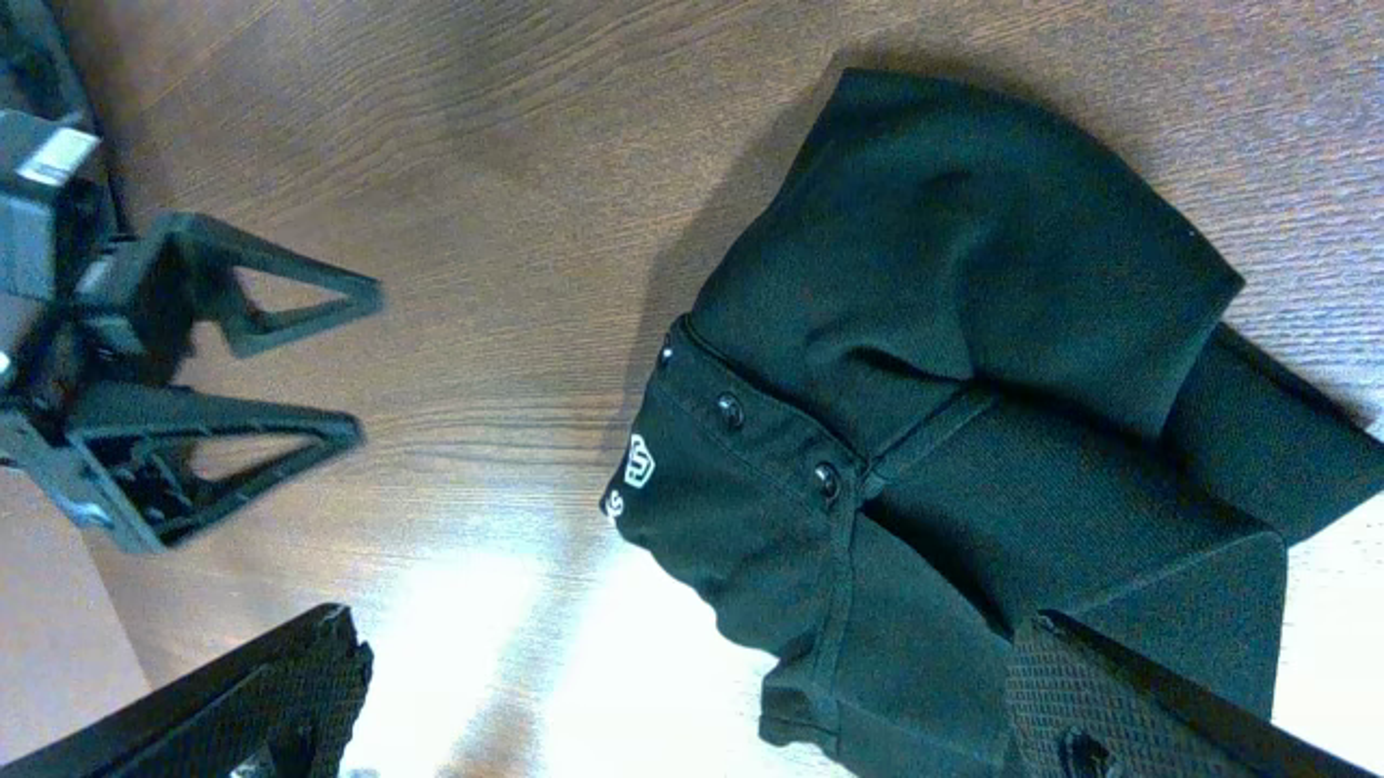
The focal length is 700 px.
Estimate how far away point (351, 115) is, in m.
0.376
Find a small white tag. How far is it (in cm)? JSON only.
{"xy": [70, 143], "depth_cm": 20.7}
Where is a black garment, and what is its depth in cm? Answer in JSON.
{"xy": [967, 435], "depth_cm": 20.1}
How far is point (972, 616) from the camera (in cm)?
20.7
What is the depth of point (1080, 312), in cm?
19.2
